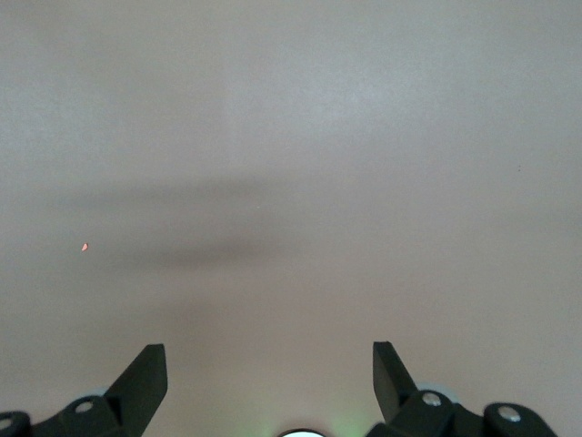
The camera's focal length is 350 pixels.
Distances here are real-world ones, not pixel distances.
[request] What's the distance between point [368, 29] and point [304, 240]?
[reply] Best guess: 34.2 centimetres.
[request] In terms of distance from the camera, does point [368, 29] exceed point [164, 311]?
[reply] No.
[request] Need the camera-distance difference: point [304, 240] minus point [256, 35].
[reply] Point [304, 240] sits 7.9 centimetres further back.
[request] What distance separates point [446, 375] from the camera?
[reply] Close to 67.1 centimetres.
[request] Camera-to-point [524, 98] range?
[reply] It's about 54.9 centimetres away.
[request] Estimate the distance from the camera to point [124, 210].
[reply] Looks like 58.2 centimetres.
